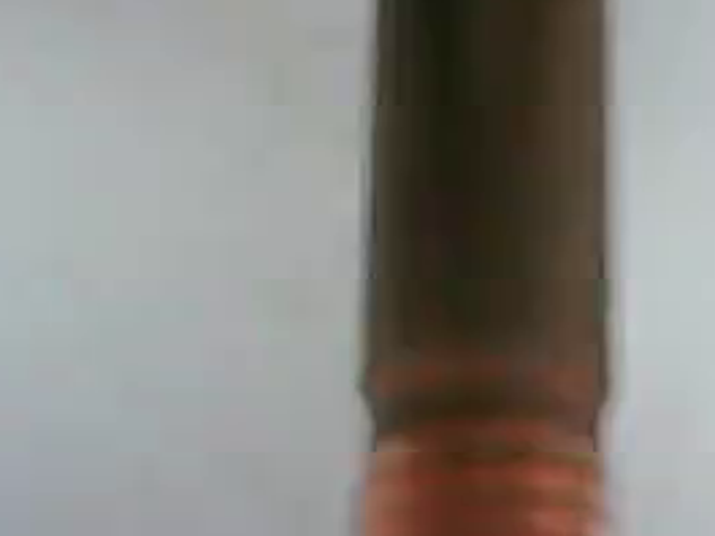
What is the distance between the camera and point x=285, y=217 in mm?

173 millimetres

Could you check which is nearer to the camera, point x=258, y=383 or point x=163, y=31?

Point x=163, y=31

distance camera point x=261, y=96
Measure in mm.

164 millimetres

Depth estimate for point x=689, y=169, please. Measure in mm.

157 millimetres

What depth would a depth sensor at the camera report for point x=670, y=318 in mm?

168 millimetres

